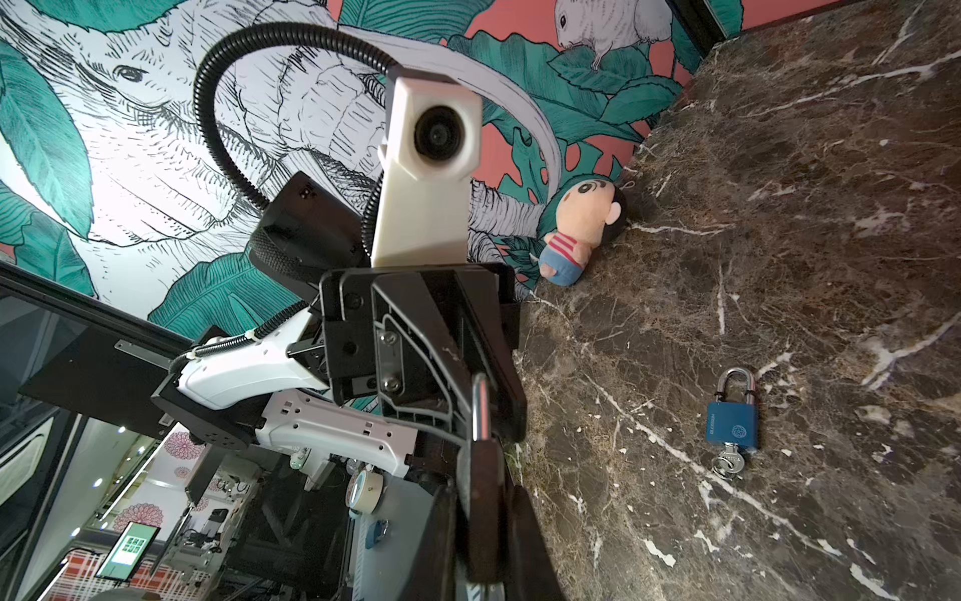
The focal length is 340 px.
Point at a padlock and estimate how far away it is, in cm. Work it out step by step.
Location: (732, 418)
Opposite edges: (731, 443), (733, 368)
Size in the image = √((733 − 731)² + (443 − 368)²) = 75 px
Real size ≈ 6.9 cm
Distance from the camera = focal length × real size ÷ size in the image = 340 × 6.9 ÷ 75 = 31.3 cm
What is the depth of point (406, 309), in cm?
13.2
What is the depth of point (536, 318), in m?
0.643
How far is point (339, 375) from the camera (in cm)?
16.4
